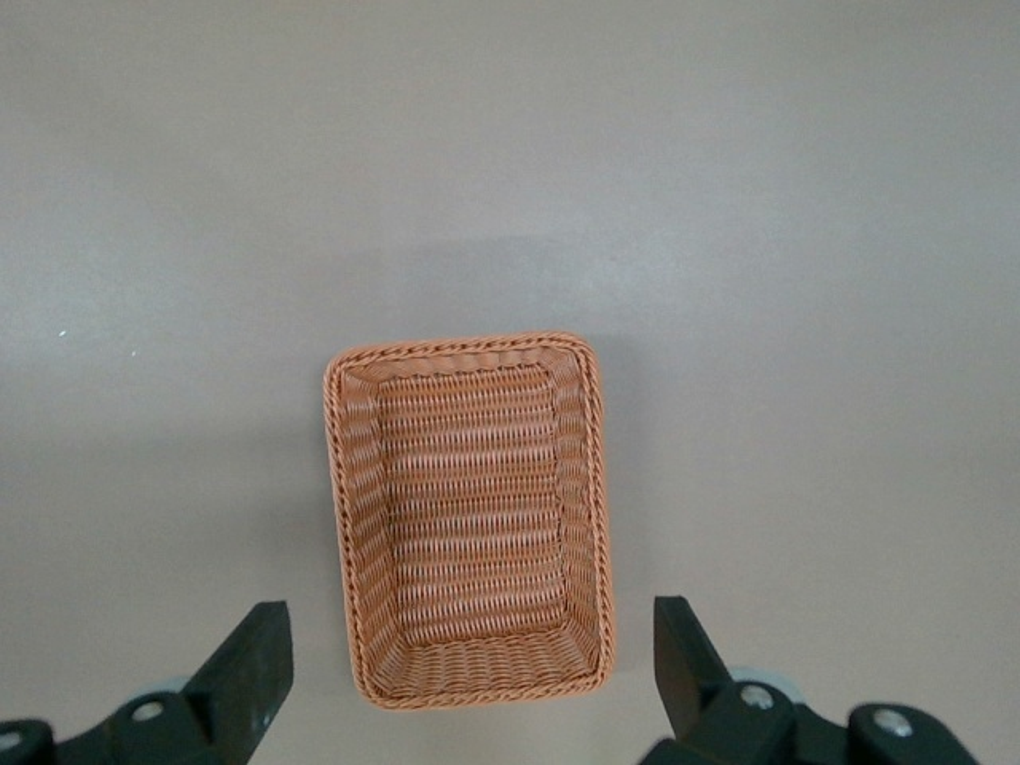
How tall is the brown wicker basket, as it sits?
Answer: 5.7 cm
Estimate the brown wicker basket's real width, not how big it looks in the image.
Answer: 24.3 cm
